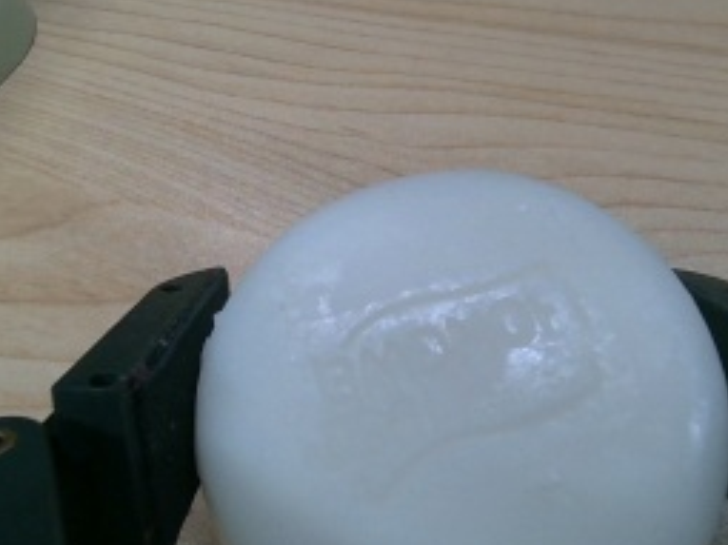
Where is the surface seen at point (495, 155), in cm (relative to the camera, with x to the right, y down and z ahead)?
(2.7, -2.4, 12.9)

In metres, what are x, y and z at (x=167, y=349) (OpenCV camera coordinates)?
(-0.024, 0.009, 0.076)

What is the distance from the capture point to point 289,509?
0.221ft

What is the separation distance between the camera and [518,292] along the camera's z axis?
7.2 cm

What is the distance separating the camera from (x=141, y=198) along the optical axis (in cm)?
13.4

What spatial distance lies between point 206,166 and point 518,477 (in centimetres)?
9.8

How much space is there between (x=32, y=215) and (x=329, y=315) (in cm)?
9.1

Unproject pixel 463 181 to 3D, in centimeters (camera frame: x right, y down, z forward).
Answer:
(1.4, -1.2, 8.3)

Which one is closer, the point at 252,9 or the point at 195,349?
the point at 195,349

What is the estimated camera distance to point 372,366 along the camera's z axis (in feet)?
0.234

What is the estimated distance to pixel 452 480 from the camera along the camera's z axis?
0.065 meters

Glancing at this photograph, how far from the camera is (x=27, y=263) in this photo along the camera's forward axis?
0.130m

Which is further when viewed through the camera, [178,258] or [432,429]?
[178,258]

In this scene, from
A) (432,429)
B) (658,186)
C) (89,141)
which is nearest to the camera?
(432,429)

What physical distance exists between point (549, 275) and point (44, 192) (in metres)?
0.113

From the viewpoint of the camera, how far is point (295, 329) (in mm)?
75

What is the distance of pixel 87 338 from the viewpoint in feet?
0.393

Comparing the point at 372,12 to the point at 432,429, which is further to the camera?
the point at 372,12

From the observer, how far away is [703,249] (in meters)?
0.114

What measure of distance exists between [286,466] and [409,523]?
15 millimetres

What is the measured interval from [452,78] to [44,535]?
0.119 metres

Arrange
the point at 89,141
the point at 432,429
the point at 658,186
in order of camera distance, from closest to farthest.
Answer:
1. the point at 432,429
2. the point at 658,186
3. the point at 89,141

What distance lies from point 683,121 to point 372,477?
4.14 inches
